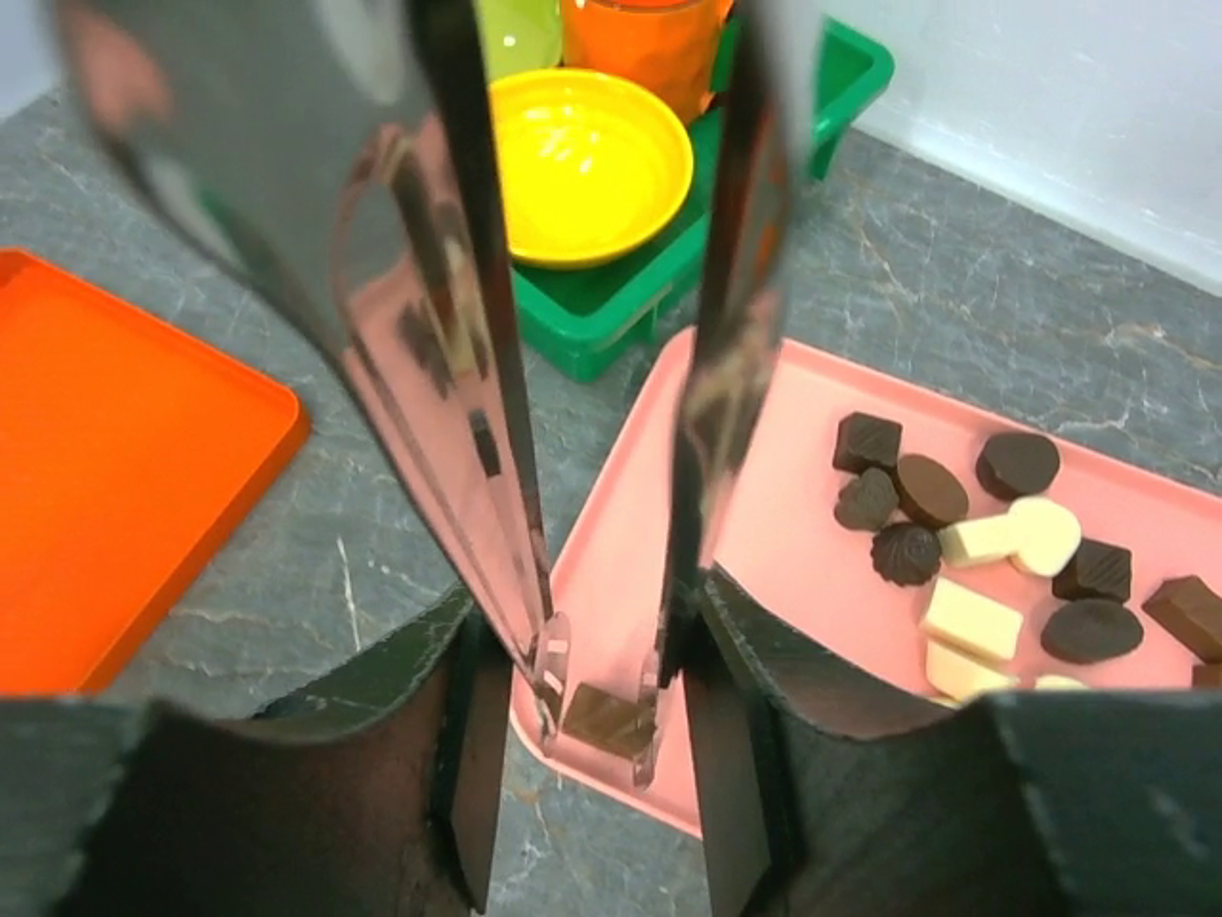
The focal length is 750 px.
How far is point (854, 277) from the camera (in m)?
0.398
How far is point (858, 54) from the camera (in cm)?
38.5
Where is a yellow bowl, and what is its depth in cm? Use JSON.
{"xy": [592, 151], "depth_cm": 37.5}
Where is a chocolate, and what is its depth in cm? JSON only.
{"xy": [1089, 631], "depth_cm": 30.0}
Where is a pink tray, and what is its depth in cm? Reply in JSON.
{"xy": [808, 572], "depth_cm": 32.4}
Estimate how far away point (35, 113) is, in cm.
44.3
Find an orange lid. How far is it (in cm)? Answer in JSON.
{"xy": [142, 440], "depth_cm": 34.9}
